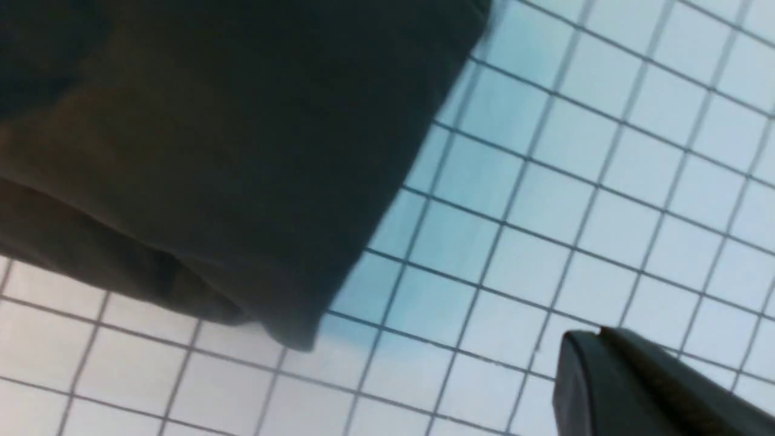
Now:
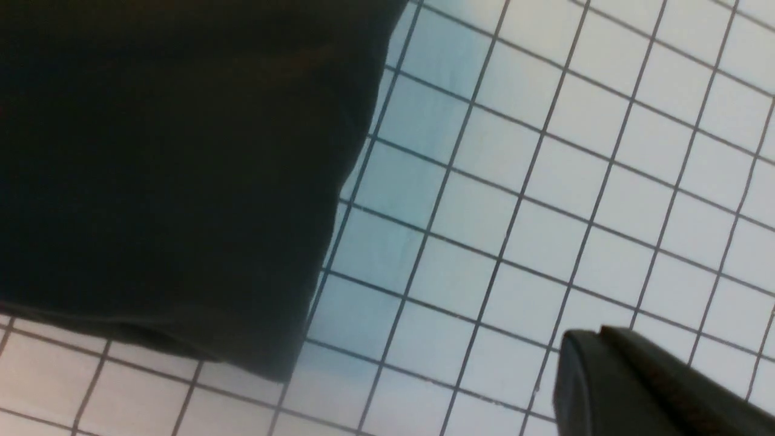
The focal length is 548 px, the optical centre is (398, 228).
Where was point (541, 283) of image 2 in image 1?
[544, 246]
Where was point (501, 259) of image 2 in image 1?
[505, 223]
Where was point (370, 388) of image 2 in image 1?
[369, 351]
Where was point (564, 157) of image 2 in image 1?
[573, 114]
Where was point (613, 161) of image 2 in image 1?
[623, 118]
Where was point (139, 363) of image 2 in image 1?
[135, 328]
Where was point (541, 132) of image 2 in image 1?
[550, 87]
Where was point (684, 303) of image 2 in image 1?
[688, 265]
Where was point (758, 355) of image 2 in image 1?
[759, 315]
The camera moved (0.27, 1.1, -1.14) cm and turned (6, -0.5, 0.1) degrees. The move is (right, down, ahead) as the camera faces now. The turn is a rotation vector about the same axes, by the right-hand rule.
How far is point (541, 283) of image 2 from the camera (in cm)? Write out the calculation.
Match in image 1: (544, 246)
Lens distortion: small
Without the rotation = (544, 246) rotated by (-6, 0.5, -0.1) degrees = (551, 304)
Disparity in y = 304 - 283 = 21 px
Pixels from centre = 304 - 228 = 76 px
Depth = (focal length · move down - pixels from centre · move ahead) / disparity = (548 · 1.1 - 76 · (-1.14)) / 21 = (602.8 - (-86.64)) / 21 = 689.44 / 21 = 32.8 cm
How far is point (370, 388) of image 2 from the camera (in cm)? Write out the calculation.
Match in image 1: (369, 351)
Lens distortion: small
Without the rotation = (369, 351) rotated by (-6, 0.5, -0.1) degrees = (373, 413)
Disparity in y = 413 - 388 = 25 px
Pixels from centre = 413 - 228 = 185 px
Depth = (focal length · move down - pixels from centre · move ahead) / disparity = (548 · 1.1 - 185 · (-1.14)) / 25 = (602.8 - (-210.9)) / 25 = 813.7 / 25 = 32.5 cm
